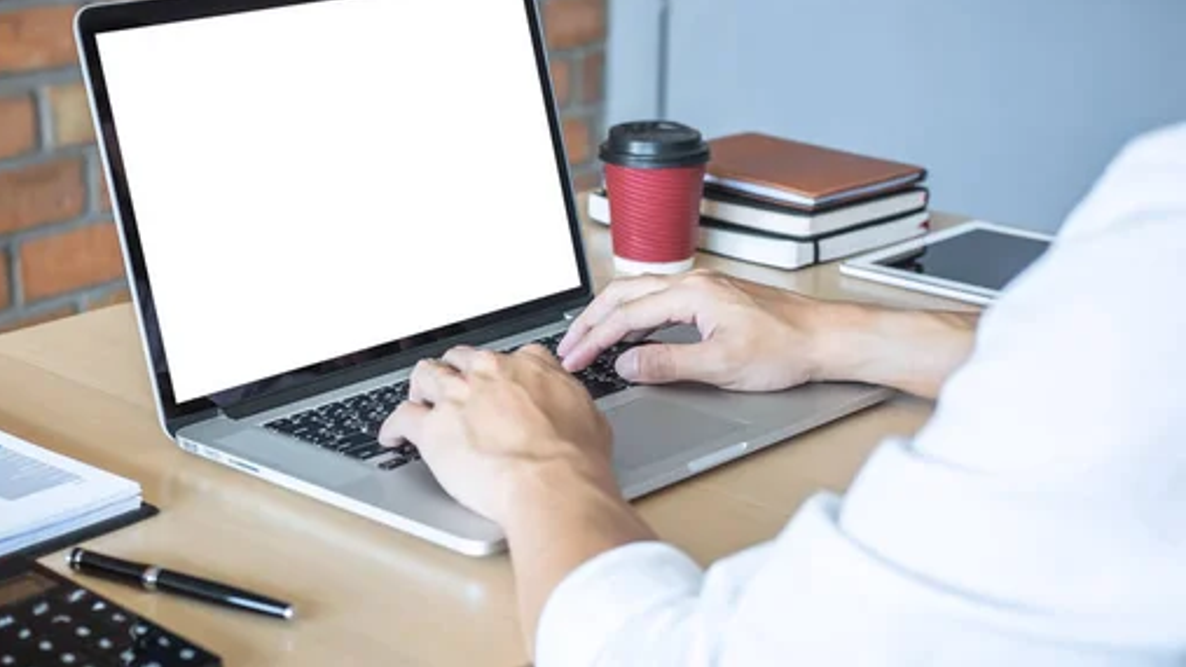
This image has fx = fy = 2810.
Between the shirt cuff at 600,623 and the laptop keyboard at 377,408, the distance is 0.36 m.
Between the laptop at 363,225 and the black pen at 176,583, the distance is 0.36 m.
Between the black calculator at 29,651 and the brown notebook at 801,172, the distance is 0.87 m.
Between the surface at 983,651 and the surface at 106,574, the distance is 0.47 m.
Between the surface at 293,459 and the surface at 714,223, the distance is 0.55 m.
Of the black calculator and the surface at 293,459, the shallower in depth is the black calculator.
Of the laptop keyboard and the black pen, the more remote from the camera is the laptop keyboard.
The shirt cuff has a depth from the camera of 1.27 m.
